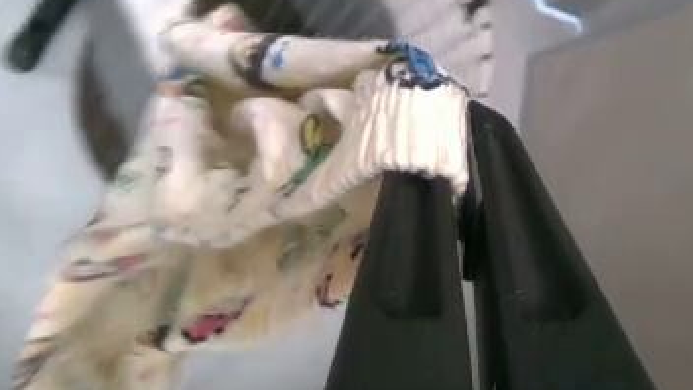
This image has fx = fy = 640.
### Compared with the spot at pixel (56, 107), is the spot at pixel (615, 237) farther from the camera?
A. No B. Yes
B.

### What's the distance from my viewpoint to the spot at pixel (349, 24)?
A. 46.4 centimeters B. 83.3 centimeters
B.

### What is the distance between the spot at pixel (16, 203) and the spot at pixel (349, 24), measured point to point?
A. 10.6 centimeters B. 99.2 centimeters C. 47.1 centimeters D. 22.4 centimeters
C.

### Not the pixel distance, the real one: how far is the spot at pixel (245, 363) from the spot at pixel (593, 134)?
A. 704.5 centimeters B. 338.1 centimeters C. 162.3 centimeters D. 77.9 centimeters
D.

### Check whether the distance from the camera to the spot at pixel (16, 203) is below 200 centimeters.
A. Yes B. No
A.

